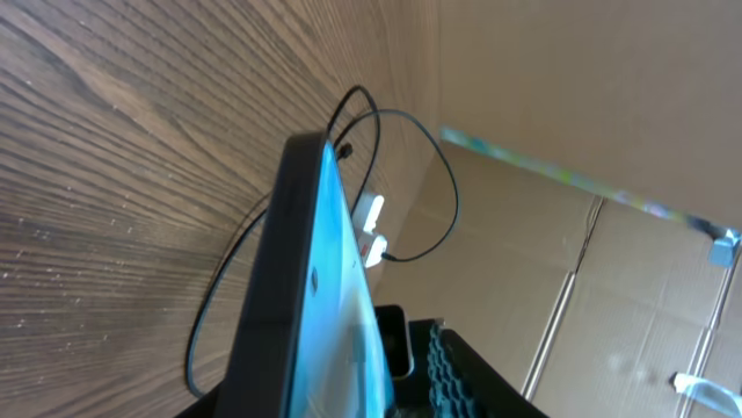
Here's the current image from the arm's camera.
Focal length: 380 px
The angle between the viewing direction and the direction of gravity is 75 deg.
